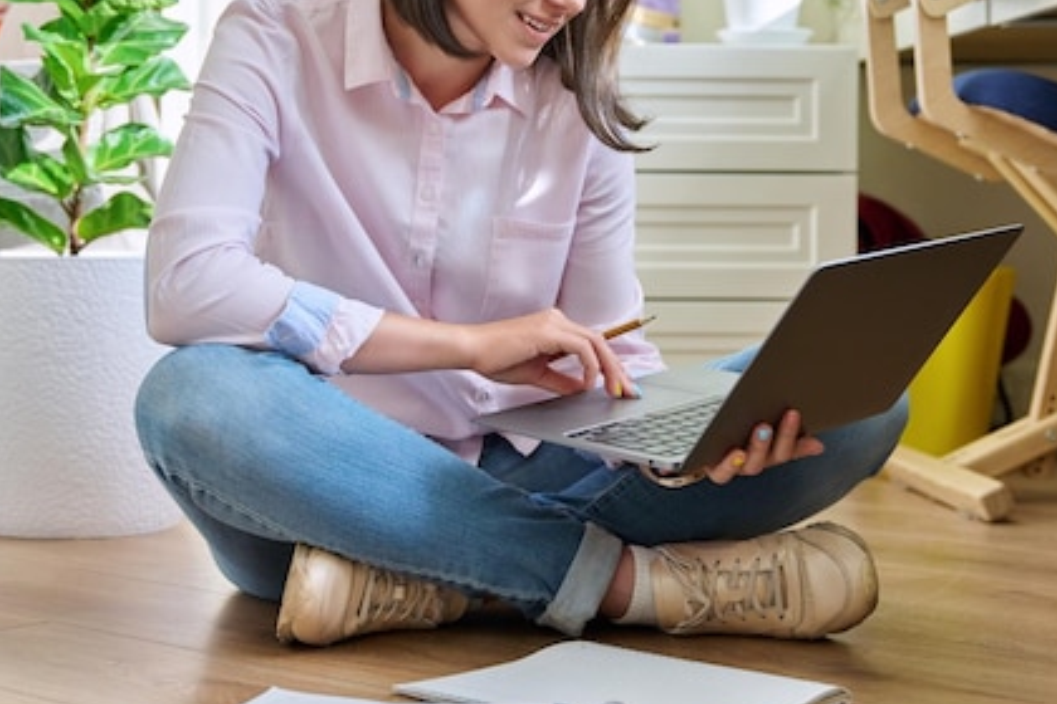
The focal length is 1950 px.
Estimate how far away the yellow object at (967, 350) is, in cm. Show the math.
Opposite edges: (994, 271), (968, 444)
Real size ≈ 26.0 cm
Size in the image = √((994 - 968)² + (444 - 271)²) = 175 px
Distance = focal length × real size / size in the image = 1950 × 26.0 / 175 = 289.7 cm
